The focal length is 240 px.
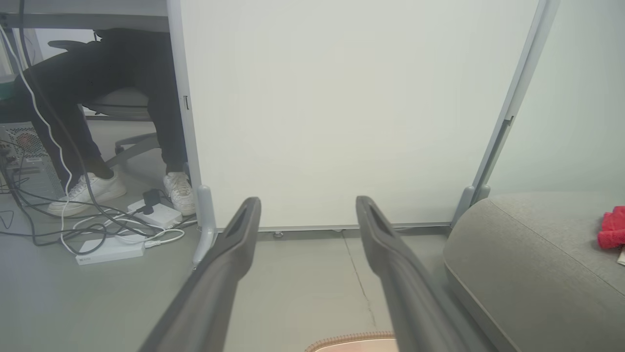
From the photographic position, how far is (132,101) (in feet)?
3.295

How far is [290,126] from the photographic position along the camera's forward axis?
698 mm

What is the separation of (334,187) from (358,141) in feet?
0.566

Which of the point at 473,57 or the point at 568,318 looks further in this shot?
the point at 473,57

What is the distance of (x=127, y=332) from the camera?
22.30 inches

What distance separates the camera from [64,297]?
2.065ft

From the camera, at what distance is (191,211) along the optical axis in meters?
1.024

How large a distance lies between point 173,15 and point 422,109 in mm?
713

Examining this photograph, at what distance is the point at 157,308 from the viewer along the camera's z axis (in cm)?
63.1

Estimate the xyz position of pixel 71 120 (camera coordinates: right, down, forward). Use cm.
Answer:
(-96.6, -26.6, 90.2)

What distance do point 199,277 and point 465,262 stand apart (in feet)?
2.364

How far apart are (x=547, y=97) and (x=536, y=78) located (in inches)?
3.66

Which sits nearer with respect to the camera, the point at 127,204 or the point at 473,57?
the point at 473,57

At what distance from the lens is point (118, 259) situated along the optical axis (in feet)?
2.542

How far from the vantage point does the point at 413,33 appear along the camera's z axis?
0.629 m

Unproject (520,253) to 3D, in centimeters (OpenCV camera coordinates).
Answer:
(43.3, 13.8, 48.0)

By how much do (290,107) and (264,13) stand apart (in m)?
0.230

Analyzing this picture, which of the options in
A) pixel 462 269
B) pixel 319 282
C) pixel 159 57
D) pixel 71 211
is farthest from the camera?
pixel 71 211

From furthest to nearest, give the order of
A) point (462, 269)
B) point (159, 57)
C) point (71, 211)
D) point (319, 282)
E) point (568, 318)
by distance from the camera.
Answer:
point (71, 211), point (159, 57), point (319, 282), point (462, 269), point (568, 318)

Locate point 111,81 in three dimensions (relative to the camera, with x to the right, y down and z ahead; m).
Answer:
(-0.842, -0.442, 0.956)

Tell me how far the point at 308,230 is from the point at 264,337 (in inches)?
15.19

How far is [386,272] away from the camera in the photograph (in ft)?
0.242

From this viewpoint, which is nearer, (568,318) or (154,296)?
(568,318)
